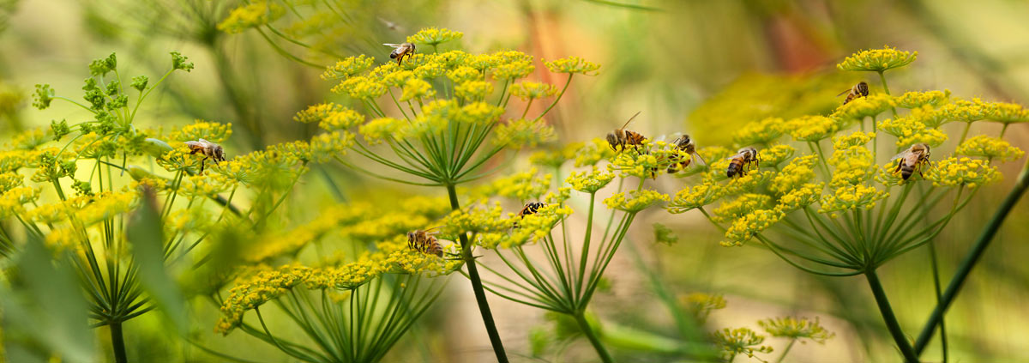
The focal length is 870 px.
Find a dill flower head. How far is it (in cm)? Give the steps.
Pixel: (876, 60)
Endpoints: (837, 64), (917, 56)
Size in the image = √((917 - 837)² + (64 - 56)²) = 80 px
Physical size ≈ 3.2 cm
Distance from the camera = focal length × physical size / size in the image = 870 × 3.2 / 80 = 34.8 cm
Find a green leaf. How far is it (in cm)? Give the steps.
Pixel: (154, 260)
Endpoints: (144, 190), (180, 332)
Size in the image = √((180 - 144)² + (332 - 190)²) = 146 px
Physical size ≈ 4.4 cm
Distance from the camera = focal length × physical size / size in the image = 870 × 4.4 / 146 = 26.2 cm
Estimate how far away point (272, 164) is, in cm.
34.2
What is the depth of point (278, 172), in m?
0.347
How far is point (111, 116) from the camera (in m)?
0.325
